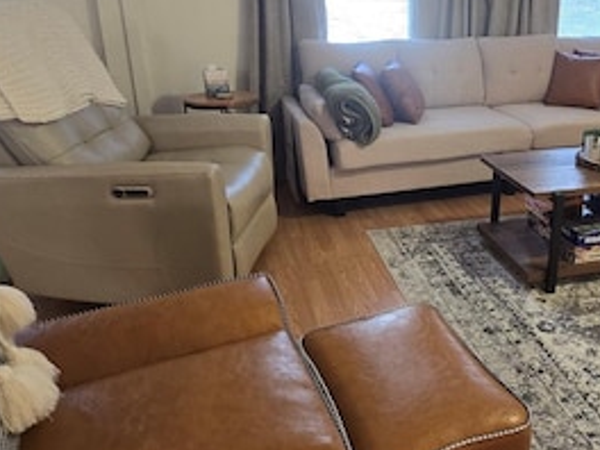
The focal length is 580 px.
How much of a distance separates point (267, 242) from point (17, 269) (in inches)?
34.8

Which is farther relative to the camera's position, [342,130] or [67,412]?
[342,130]

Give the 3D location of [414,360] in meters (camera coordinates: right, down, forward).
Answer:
(0.26, 0.29, 1.27)

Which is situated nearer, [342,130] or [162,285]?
[162,285]

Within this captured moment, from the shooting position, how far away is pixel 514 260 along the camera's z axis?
227 centimetres

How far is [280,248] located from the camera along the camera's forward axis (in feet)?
9.11

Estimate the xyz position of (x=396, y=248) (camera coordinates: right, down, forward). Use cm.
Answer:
(46, 10, 263)

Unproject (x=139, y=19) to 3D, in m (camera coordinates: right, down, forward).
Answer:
(-0.84, -1.17, 3.49)

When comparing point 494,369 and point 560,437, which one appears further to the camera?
point 494,369

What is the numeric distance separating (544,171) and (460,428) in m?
1.46

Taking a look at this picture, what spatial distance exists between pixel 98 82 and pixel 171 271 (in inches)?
36.1

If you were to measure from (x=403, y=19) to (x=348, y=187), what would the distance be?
4.70 ft

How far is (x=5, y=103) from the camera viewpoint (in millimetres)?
2080

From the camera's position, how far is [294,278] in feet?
8.22

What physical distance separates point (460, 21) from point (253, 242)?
7.17 ft

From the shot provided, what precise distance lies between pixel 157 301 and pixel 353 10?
8.98 feet

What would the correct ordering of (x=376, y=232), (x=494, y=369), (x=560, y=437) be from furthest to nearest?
(x=376, y=232) > (x=494, y=369) > (x=560, y=437)

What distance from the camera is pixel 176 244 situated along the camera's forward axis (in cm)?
209

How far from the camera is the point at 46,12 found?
255 cm

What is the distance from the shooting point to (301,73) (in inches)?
138

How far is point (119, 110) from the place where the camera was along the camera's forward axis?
2.78 meters

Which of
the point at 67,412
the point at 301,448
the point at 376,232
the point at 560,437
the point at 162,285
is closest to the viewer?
the point at 301,448

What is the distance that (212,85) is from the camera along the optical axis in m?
3.35
